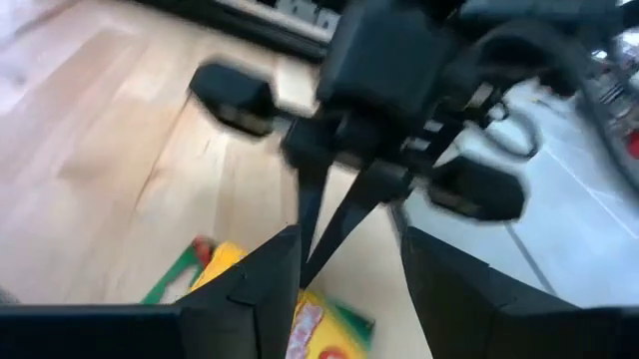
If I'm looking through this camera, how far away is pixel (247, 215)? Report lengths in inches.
8.5 inches.
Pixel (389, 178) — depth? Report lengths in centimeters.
Maybe 16.5 centimeters.
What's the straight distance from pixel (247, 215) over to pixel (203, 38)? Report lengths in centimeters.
Looks like 26.4 centimeters.
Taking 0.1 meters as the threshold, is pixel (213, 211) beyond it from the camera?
Yes.
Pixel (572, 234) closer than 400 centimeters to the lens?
Yes.
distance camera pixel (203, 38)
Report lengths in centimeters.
That's 37.5 centimeters.
